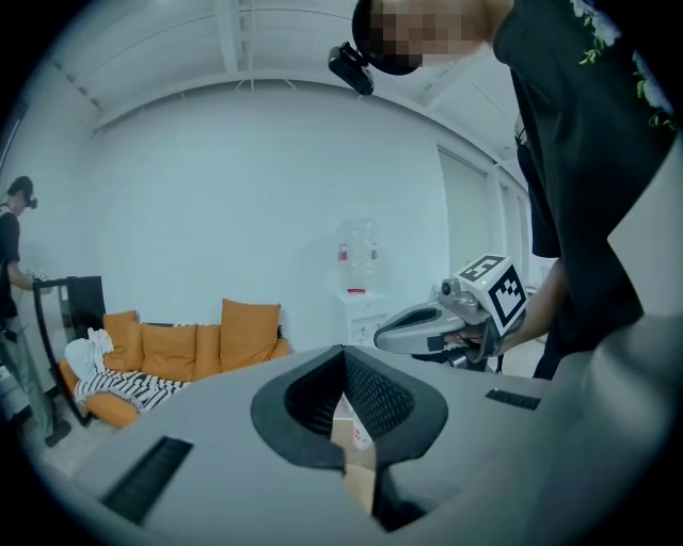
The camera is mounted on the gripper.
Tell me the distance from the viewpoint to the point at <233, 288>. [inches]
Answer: 41.2 in.
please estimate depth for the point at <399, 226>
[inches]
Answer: 56.2 in.
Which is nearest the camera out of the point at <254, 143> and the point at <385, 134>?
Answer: The point at <254, 143>.
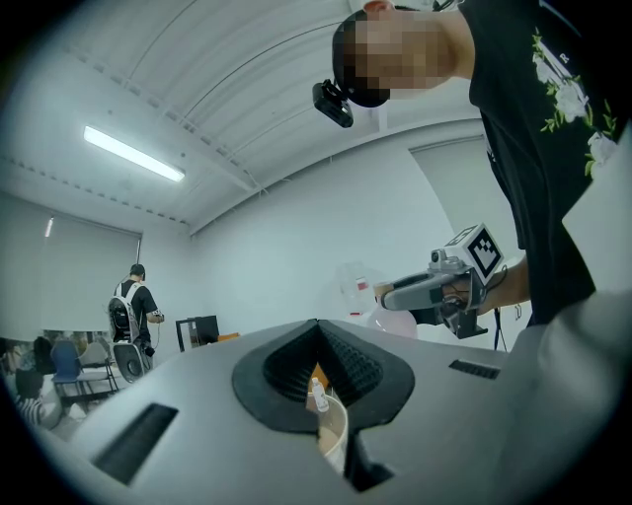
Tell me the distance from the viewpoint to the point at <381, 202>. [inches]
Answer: 63.7 in.
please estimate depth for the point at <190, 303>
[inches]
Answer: 96.0 in.
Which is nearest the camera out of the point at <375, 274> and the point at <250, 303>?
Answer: The point at <375, 274>.
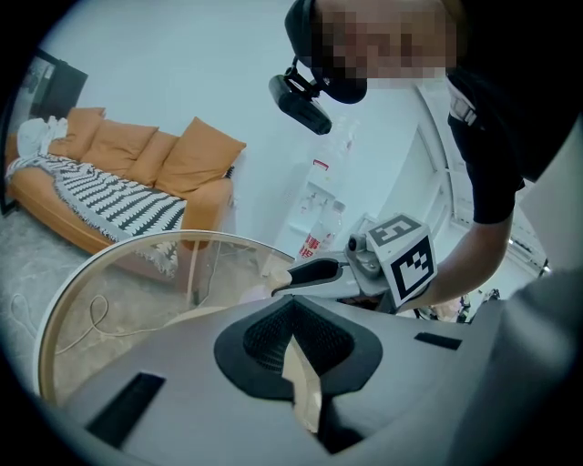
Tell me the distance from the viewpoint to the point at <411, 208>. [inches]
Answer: 78.8 in.
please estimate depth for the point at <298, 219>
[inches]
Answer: 38.0 in.
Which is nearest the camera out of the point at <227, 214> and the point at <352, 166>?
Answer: The point at <227, 214>.
